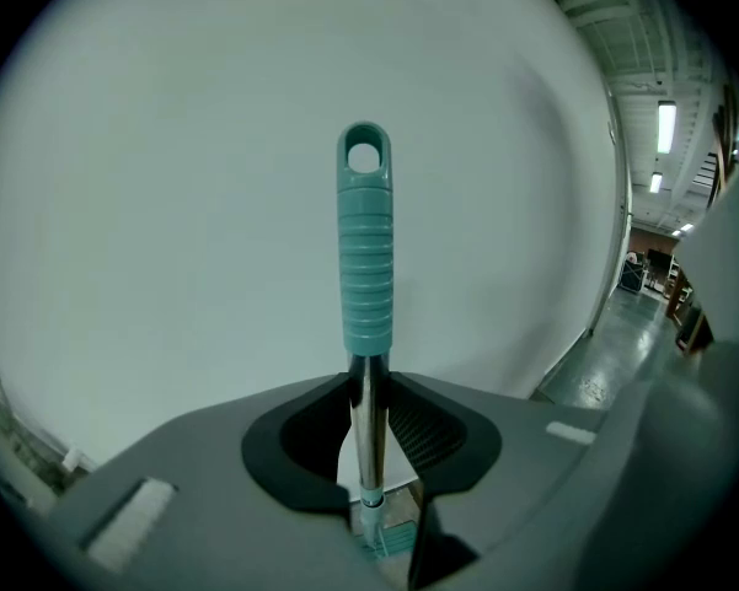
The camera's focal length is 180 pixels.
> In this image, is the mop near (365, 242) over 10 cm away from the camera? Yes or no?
no
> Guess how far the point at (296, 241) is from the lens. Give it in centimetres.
20.0
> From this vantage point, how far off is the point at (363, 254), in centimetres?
8.0
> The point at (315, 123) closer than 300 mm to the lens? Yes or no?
yes
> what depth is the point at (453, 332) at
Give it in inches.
10.8
